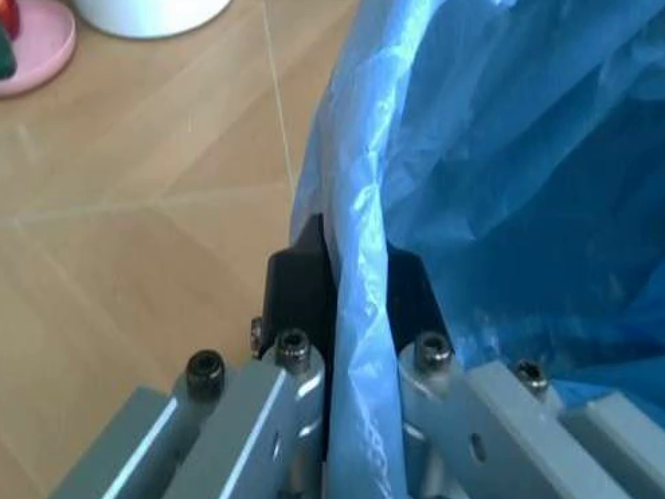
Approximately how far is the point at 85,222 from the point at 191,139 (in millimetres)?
190

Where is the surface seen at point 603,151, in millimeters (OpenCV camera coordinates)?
(119, -32, 198)

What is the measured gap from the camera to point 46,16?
789 mm

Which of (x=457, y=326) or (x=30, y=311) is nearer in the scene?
(x=457, y=326)

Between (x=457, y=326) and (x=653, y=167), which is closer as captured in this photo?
(x=653, y=167)

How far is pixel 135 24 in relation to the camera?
2.574 ft

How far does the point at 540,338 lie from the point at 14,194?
697mm

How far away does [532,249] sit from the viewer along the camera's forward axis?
236mm

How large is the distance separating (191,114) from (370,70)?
27.23 inches

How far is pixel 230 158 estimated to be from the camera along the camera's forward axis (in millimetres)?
681

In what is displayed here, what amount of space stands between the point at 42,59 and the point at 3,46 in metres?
0.060

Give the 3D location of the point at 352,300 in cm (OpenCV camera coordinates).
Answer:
(0.4, 0.8, 8.8)

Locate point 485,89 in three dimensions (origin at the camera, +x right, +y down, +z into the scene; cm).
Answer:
(6.3, -5.0, 18.4)

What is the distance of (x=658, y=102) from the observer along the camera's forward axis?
180 mm

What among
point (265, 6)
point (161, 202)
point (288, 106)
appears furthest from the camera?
point (265, 6)

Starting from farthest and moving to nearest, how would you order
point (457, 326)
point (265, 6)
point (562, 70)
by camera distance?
point (265, 6) → point (457, 326) → point (562, 70)

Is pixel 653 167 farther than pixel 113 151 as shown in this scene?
No

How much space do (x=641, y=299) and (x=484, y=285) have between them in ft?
0.238

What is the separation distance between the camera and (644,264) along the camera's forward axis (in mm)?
217

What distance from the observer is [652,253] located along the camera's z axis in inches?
8.39

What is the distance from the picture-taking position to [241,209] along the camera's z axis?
2.077ft

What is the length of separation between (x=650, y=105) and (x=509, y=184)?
0.189 ft

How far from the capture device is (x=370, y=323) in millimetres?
87
